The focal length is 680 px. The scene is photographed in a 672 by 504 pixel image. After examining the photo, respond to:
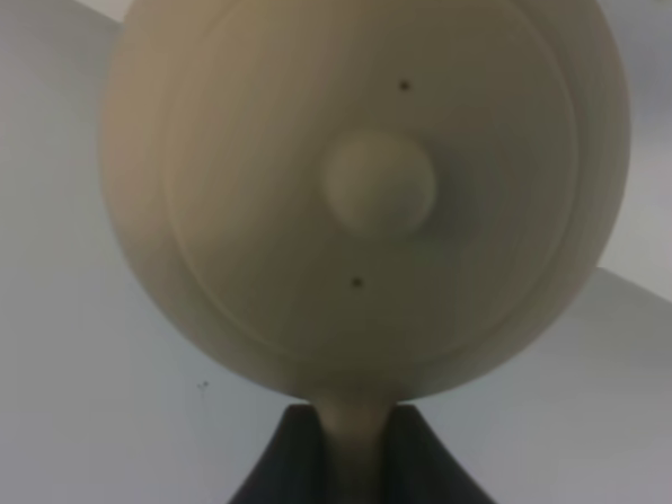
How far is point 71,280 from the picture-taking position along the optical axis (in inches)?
10.46

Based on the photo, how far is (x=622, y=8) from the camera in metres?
0.172

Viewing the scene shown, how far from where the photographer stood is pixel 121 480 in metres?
0.282

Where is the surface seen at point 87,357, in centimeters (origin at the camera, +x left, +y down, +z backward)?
(9.8, 4.2, -27.3)

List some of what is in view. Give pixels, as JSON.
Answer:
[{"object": "teapot", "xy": [364, 182]}]

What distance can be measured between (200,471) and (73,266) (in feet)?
0.322

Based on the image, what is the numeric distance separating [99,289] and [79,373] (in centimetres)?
3.6

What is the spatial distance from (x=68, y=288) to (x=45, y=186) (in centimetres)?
3.9

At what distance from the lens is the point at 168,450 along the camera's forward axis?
28.3 cm

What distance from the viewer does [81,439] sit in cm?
27.9

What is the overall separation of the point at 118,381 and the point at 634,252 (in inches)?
8.27

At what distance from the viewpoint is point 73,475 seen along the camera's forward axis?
0.280 metres

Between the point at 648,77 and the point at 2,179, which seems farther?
the point at 2,179

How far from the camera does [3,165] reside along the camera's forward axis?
256 millimetres

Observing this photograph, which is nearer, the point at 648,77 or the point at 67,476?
the point at 648,77

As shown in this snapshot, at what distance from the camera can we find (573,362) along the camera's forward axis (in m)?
0.297

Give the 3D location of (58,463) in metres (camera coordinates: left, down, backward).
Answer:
(0.112, 0.085, -0.279)
